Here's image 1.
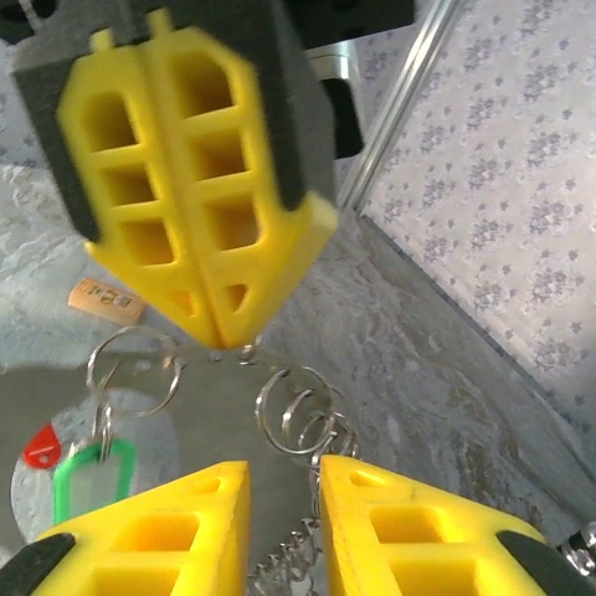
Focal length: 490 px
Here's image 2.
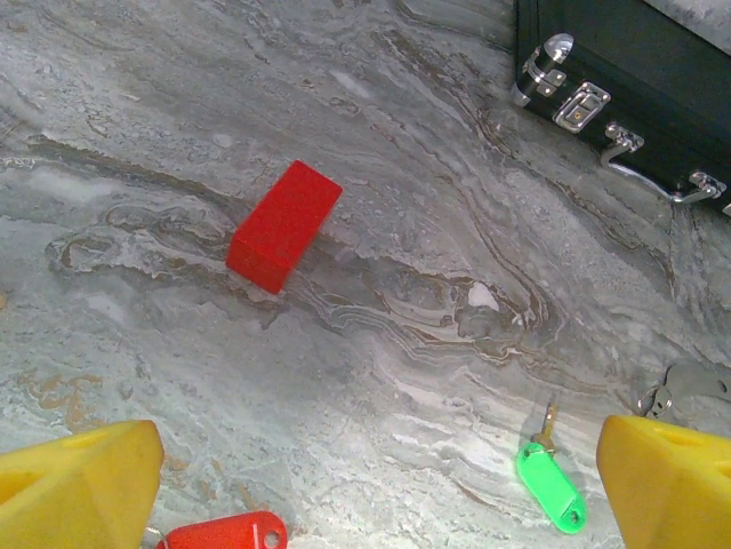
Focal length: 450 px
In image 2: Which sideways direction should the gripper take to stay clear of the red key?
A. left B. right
B
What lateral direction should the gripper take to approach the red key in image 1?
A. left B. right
A
